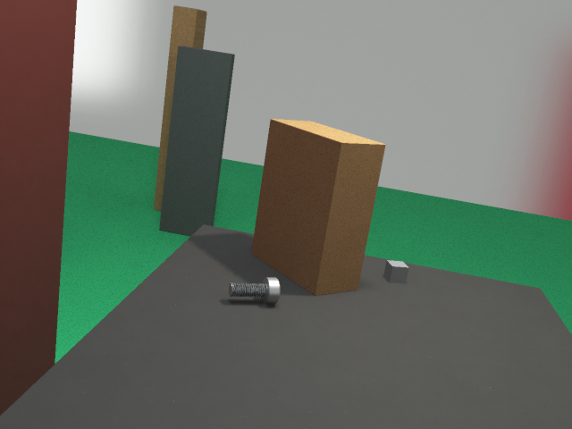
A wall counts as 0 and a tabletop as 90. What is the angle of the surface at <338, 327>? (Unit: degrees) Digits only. 90
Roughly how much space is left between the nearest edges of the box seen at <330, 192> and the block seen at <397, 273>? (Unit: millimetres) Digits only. 83
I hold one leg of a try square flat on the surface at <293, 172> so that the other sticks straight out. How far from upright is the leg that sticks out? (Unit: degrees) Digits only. 90
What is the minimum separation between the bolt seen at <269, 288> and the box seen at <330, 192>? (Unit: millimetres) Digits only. 73
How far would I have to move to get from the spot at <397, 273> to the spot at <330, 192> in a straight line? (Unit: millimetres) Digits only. 233
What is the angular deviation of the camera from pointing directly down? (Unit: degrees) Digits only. 75
